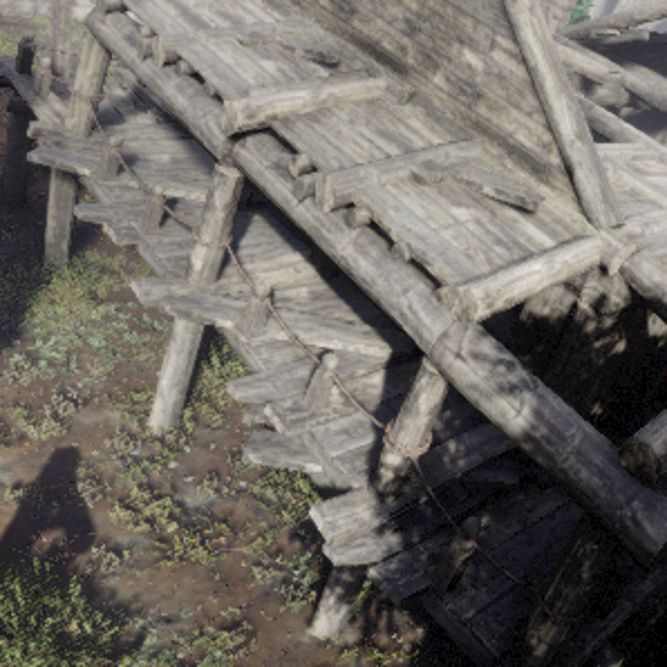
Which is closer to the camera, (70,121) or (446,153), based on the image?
(446,153)

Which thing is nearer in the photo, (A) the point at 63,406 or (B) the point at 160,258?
(B) the point at 160,258

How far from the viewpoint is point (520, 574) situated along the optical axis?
7.83 meters

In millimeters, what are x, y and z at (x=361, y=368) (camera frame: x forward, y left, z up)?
(9870, -437, -462)

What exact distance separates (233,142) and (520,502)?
5.87 meters

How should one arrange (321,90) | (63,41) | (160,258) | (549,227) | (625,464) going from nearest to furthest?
(625,464)
(549,227)
(321,90)
(160,258)
(63,41)

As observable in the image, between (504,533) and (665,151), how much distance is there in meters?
7.59

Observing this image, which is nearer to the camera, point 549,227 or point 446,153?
point 549,227

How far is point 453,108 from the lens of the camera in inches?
381

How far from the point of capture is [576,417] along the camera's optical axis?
20.8ft

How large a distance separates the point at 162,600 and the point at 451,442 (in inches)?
164

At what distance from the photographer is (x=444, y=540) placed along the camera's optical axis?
8.10 m

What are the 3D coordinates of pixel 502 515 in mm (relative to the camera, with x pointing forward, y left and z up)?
(8510, -2070, -2212)

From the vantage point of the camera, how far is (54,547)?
10240 mm

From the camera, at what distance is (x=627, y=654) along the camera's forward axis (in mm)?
8543

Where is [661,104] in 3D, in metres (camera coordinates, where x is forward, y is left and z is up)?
(15.95, -7.88, 5.56)

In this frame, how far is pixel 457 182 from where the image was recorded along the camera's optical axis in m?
8.76

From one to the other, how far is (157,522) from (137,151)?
6576 millimetres

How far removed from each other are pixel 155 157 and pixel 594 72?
30.7 ft

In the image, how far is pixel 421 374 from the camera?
7.50m

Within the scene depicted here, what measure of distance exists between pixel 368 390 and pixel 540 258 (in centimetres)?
317

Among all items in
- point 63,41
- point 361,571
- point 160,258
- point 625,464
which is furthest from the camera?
point 63,41

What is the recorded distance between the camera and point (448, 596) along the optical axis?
7.50 meters
